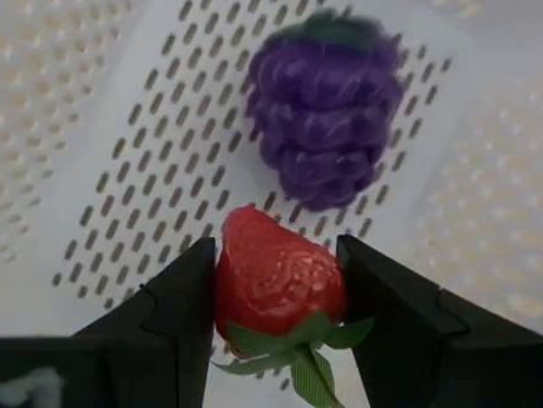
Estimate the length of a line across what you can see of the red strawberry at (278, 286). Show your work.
Physical size ≈ 2.7 cm
Edge pixels: (273, 220), (283, 334)
Size in the image = √((283 - 273)² + (334 - 220)²) = 114 px
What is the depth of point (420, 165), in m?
0.161
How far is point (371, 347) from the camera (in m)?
0.080
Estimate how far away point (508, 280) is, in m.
0.169
